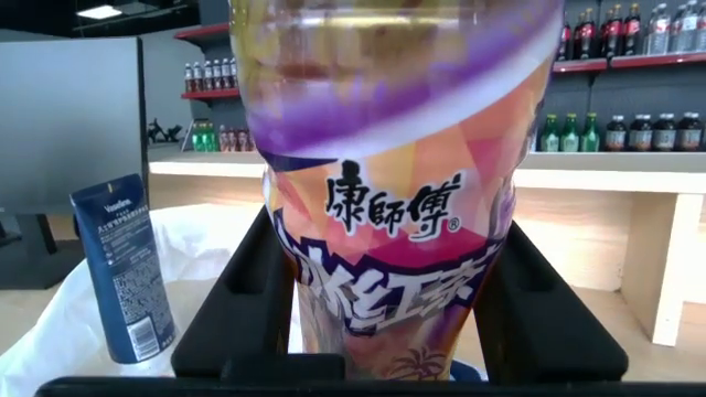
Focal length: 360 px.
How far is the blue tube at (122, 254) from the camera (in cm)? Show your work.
Real size ≈ 17.5 cm
Opposite edges: (105, 182), (147, 358)
Size in the image = √((147 − 105)² + (358 − 182)²) = 181 px
Depth = focal length × real size ÷ size in the image = 360 × 17.5 ÷ 181 = 34.8 cm
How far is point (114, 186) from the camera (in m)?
0.326
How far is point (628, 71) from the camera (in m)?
1.531
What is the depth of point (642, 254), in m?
0.410
